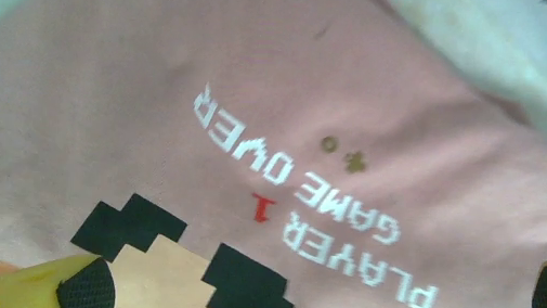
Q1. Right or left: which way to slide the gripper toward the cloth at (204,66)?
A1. left

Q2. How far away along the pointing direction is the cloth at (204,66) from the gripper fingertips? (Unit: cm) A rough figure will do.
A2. 9

